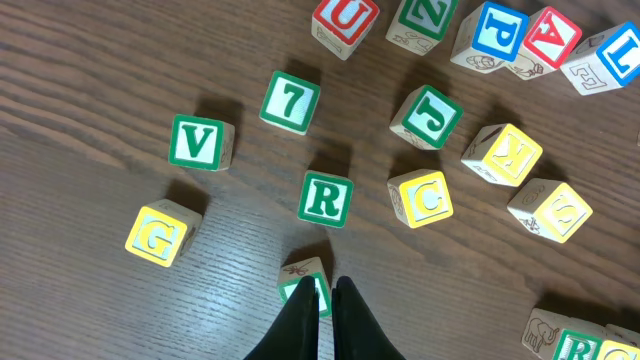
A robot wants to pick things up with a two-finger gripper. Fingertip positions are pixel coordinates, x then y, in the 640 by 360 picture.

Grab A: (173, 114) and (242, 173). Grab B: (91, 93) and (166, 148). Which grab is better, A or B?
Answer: A

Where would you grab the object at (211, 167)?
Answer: [[168, 136], [248, 151]]

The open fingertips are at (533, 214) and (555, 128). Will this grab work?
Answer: No

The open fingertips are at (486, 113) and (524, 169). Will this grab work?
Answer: Yes

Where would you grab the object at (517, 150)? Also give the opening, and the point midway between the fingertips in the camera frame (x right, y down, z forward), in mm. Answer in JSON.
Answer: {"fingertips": [[489, 118], [493, 191]], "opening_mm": 51, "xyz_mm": [118, -18, 225]}

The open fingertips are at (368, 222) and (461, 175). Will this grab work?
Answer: Yes

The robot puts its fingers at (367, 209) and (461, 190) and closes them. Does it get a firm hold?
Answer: Yes

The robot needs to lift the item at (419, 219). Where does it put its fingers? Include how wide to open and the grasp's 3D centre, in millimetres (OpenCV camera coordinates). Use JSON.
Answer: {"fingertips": [[377, 206], [449, 183]], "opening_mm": 52, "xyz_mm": [63, 10, 225]}

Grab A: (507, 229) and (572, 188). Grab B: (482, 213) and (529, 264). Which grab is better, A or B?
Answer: A

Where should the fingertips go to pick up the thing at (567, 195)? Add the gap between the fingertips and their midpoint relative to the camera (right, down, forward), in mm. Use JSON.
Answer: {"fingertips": [[499, 231], [577, 182]], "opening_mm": 66, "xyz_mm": [154, 19, 230]}

